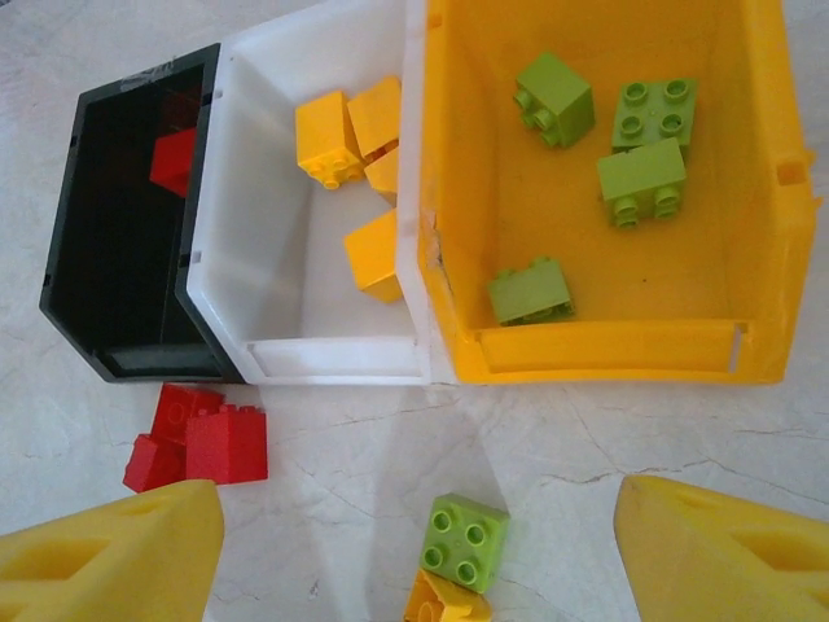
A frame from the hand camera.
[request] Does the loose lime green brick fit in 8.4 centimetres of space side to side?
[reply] yes
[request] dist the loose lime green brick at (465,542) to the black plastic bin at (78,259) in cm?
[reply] 27.5 centimetres
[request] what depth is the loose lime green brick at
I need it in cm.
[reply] 22.0 centimetres
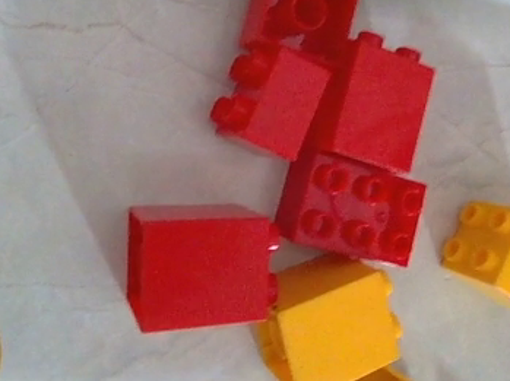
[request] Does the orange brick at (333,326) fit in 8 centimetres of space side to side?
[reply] yes
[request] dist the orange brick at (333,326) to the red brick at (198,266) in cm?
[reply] 5.0 centimetres
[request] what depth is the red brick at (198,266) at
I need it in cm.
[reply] 16.5 centimetres
